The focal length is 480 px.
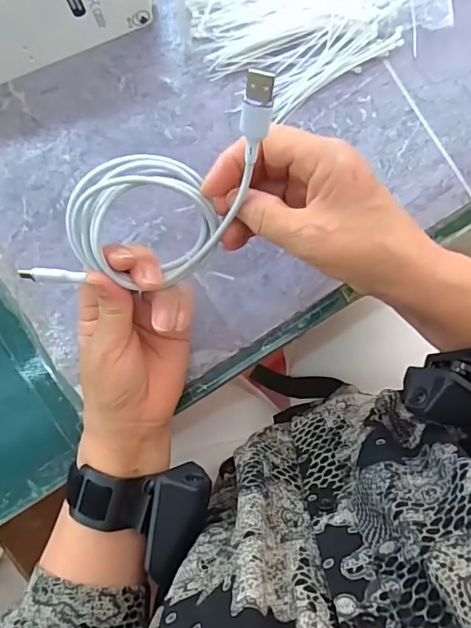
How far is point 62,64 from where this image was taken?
1.220 feet

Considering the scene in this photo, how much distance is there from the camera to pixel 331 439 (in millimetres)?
332

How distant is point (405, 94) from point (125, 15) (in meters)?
0.22

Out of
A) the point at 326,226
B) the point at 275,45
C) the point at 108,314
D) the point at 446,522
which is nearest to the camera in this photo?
the point at 446,522

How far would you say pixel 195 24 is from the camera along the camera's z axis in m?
0.36

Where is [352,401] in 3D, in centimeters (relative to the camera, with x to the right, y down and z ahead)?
(8.8, 6.6, 36.4)

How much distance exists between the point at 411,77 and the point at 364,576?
1.139 feet

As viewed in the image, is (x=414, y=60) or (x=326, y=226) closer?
(x=326, y=226)

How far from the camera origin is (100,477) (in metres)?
0.31

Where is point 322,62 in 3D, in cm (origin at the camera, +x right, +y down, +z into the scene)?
(6.6, -18.9, 36.5)

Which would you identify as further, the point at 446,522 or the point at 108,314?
the point at 108,314

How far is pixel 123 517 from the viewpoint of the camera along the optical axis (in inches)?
12.29

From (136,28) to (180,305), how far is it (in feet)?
0.75

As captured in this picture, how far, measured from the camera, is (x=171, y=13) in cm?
36.6

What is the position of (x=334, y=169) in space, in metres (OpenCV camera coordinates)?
(0.050, -0.073, 0.244)

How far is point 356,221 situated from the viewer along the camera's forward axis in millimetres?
242

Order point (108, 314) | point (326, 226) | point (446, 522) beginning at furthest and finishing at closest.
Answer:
1. point (108, 314)
2. point (326, 226)
3. point (446, 522)

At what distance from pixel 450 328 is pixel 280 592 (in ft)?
0.54

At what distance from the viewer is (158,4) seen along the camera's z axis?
14.48 inches

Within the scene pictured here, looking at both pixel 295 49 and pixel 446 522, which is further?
pixel 295 49

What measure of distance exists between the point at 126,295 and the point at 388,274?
0.15 metres

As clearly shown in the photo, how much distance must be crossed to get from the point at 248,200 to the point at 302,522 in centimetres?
18.4

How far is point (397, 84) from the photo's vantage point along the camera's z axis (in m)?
0.37
